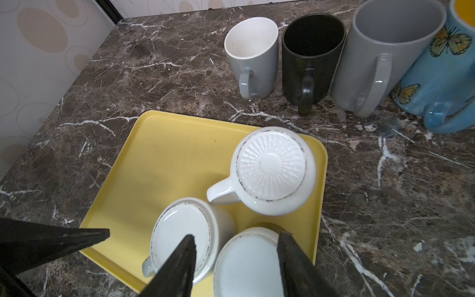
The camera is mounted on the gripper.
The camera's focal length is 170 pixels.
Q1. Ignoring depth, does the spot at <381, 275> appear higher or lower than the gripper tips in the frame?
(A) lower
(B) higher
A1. A

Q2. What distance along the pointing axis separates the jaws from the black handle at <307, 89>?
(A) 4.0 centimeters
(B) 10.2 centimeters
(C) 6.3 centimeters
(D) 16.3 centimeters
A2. D

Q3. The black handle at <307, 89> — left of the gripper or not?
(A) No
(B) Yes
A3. A

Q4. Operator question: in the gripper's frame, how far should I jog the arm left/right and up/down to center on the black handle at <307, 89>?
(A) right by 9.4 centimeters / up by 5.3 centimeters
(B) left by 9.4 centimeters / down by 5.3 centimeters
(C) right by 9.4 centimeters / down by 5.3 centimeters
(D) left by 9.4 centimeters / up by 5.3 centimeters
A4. A

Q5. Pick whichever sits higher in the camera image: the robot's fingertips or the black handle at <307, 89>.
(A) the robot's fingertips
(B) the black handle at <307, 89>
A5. B

